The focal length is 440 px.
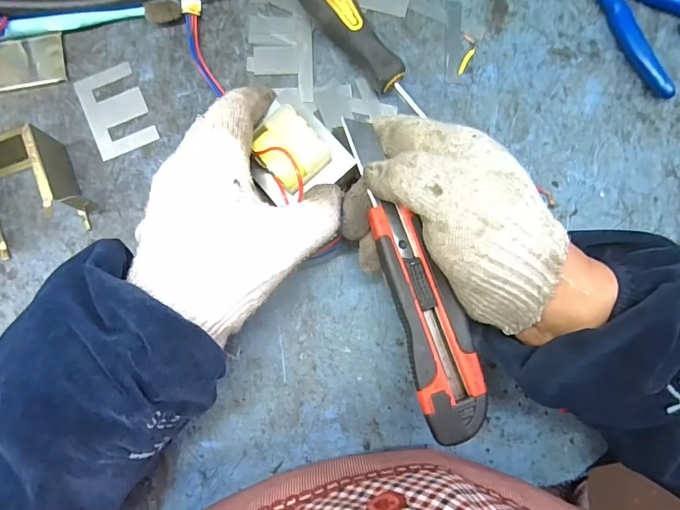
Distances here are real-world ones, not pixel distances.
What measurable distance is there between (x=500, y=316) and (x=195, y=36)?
291 millimetres

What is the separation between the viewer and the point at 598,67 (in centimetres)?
33.1

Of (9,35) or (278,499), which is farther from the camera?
(9,35)

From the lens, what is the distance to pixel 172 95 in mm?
322

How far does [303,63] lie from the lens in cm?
32.6

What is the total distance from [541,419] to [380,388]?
0.111m

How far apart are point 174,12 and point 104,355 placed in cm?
25.3

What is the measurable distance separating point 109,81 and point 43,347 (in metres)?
0.209

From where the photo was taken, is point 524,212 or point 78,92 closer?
point 524,212

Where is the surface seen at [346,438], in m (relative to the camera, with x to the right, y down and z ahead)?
(0.004, 0.124, 0.296)

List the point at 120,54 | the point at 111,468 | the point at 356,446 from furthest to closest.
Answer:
1. the point at 120,54
2. the point at 356,446
3. the point at 111,468

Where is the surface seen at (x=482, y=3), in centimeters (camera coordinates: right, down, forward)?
(10.9, -19.3, 33.6)

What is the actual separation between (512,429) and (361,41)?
0.286m

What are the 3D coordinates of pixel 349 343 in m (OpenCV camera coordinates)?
(0.006, 0.062, 0.304)

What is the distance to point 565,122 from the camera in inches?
12.82

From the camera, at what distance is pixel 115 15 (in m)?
0.323

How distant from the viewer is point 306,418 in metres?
0.296

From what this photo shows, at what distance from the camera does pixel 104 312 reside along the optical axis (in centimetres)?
21.2

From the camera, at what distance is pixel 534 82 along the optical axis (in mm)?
329

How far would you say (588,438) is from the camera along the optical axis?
299mm

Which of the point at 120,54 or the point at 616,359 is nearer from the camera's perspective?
the point at 616,359

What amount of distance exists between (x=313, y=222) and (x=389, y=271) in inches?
2.15

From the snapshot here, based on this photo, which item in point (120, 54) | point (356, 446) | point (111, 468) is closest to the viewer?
point (111, 468)
